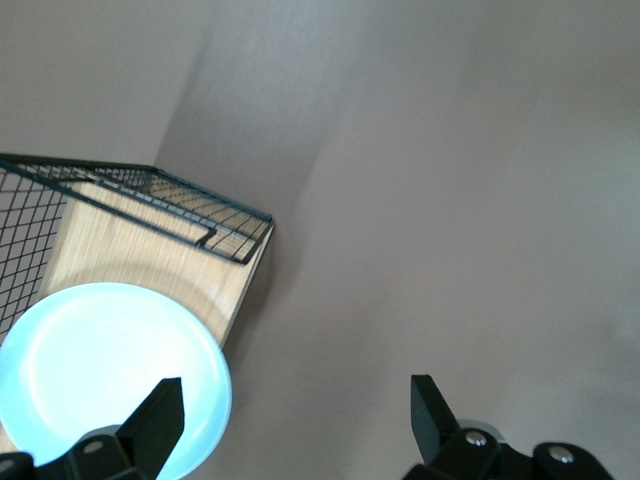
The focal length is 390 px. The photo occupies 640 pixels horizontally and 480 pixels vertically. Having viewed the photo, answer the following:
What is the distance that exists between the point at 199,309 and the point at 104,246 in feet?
0.285

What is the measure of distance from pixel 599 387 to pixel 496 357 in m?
0.160

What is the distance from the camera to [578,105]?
46.5cm

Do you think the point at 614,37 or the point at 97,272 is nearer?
the point at 97,272

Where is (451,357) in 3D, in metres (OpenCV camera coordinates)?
(0.173, 0.155, 0.517)

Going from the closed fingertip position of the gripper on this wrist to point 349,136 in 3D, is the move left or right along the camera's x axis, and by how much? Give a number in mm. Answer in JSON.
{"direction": "right", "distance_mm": 43}

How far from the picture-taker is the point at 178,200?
41.9 cm

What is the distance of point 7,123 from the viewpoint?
0.433 m

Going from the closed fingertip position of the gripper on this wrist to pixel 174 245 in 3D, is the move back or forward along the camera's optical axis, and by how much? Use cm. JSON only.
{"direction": "forward", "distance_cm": 13.6}

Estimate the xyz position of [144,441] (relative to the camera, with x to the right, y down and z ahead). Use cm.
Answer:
(-5.4, 6.1, 11.7)

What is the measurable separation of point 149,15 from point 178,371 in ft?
1.239

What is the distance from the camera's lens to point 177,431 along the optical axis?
0.143 meters

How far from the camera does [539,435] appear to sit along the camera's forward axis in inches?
21.51

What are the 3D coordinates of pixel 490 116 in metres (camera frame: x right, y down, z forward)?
(0.201, -0.150, 0.461)

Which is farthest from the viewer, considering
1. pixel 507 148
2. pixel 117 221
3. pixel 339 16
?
pixel 507 148

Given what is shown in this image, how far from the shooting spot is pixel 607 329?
0.521 metres

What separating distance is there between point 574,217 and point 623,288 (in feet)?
0.409

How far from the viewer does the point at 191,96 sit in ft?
1.441

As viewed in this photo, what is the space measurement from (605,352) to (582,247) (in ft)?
0.514

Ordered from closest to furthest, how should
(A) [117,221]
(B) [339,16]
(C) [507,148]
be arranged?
(A) [117,221] < (B) [339,16] < (C) [507,148]

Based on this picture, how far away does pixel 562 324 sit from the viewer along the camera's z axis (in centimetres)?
51.6

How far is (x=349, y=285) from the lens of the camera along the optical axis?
0.491m

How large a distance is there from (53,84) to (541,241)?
611 mm

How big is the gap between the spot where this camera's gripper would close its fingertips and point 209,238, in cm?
15.1

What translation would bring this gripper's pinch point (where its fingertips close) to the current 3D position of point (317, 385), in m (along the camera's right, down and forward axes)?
(0.004, 0.131, 0.348)

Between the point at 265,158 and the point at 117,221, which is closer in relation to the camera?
the point at 117,221

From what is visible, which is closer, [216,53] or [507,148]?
[216,53]
